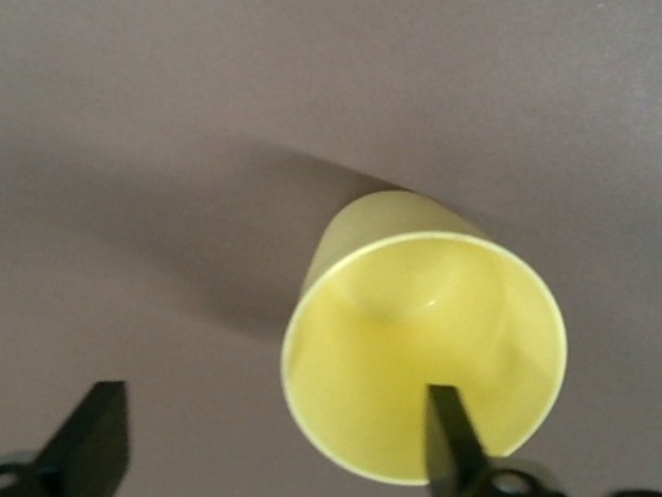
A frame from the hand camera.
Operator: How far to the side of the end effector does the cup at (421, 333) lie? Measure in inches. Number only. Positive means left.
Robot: -2.0
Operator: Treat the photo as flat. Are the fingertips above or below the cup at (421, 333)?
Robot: below
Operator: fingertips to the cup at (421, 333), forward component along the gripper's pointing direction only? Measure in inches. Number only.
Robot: 3.4
